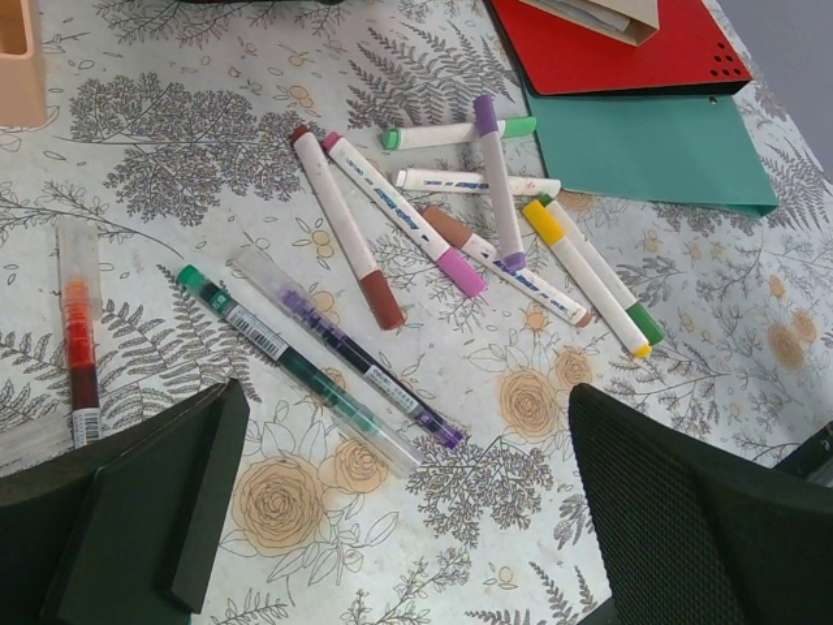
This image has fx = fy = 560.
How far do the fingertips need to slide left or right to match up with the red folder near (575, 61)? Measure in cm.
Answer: 12.9 centimetres right, more or less.
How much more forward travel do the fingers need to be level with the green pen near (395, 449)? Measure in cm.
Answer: 4.0 centimetres from the fingertips.
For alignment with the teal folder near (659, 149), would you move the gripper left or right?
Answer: Should be right.
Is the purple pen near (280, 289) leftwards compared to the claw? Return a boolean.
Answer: True
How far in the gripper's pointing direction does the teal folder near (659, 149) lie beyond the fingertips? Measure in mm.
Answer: The teal folder near (659, 149) is 311 millimetres ahead.
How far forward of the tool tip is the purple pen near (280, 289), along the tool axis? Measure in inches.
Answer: About 4.0 inches.
